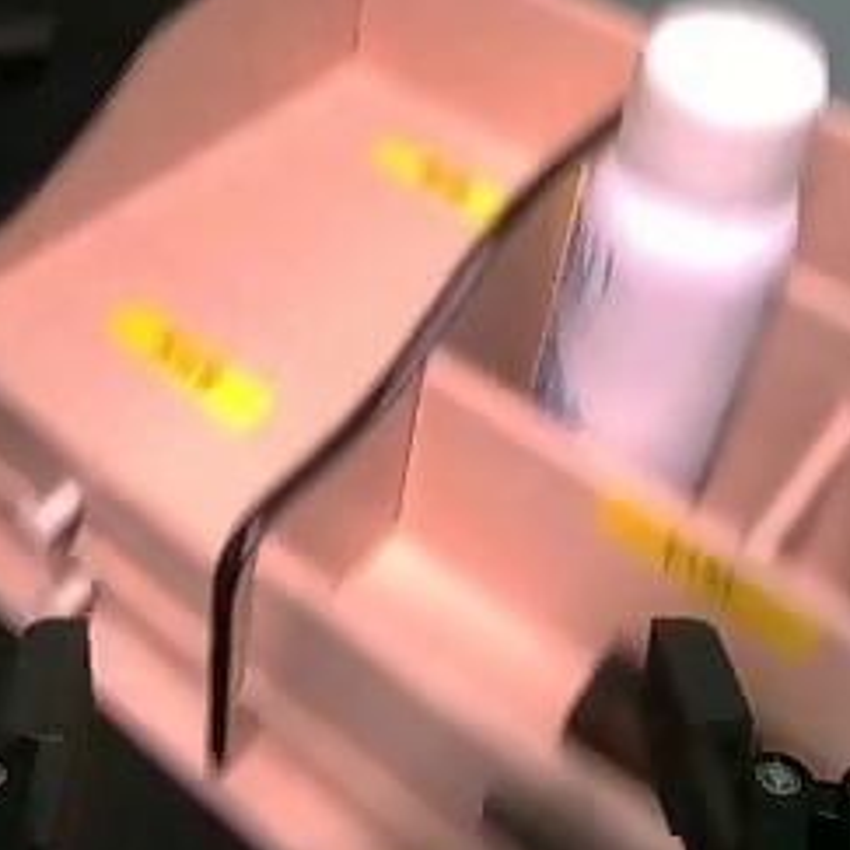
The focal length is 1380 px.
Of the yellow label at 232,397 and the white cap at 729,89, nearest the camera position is the white cap.
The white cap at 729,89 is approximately 3.3 cm in width.
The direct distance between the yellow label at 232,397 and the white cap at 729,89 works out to 13.9 cm.
